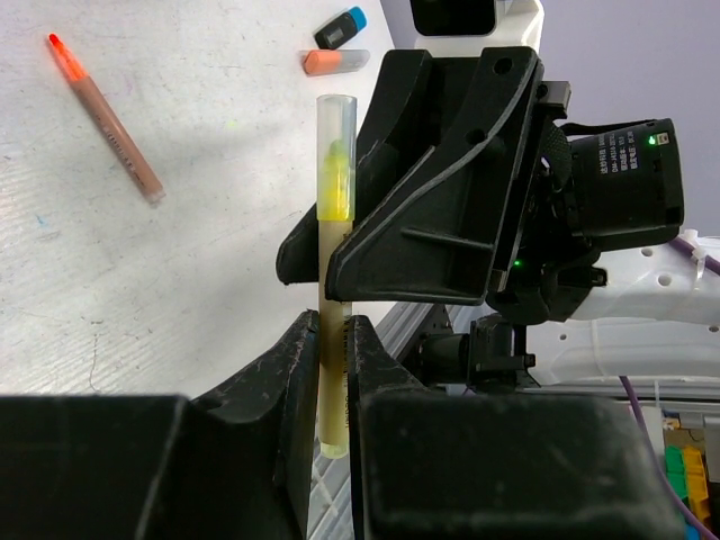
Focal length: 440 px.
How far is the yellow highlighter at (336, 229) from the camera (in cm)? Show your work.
True size ~ 11.8 cm
Opposite edges: (336, 95), (336, 458)
Size in pixels = 458 - 95 = 363 px
Distance from the camera = focal length * true size / size in pixels = 440 * 11.8 / 363 = 14.3 cm
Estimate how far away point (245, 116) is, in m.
0.375
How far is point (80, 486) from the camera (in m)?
0.030
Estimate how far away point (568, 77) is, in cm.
60.6
